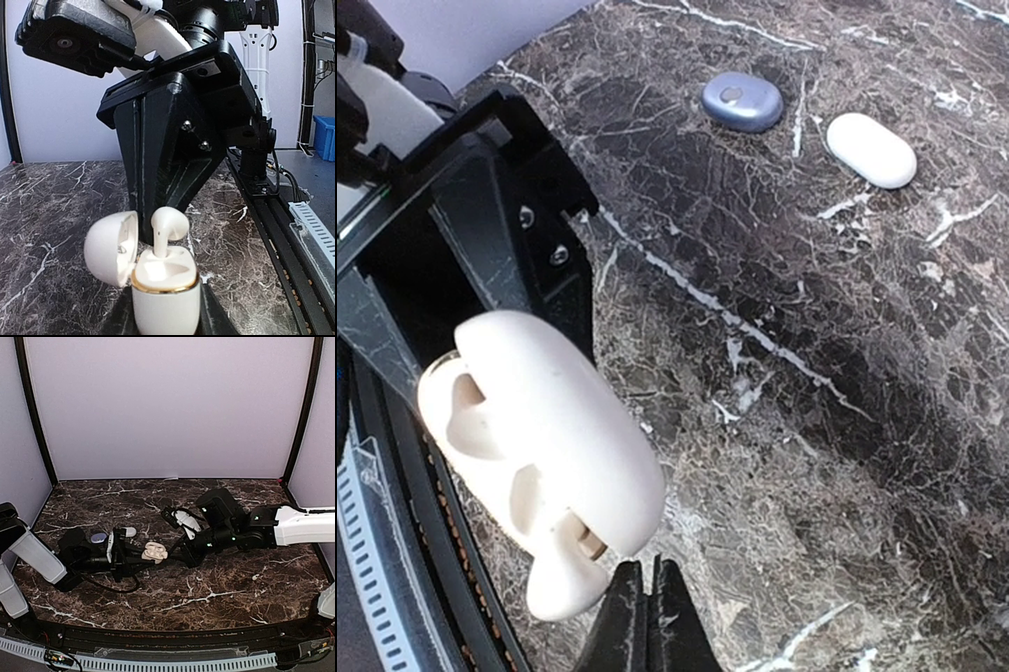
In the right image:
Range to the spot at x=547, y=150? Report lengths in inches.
approx. 5.4 in
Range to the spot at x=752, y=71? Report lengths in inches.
approx. 14.1 in
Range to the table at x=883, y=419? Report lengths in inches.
approx. 9.4 in
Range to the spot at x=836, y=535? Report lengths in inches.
approx. 8.8 in
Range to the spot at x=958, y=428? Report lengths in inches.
approx. 8.8 in
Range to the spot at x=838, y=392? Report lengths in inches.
approx. 9.8 in
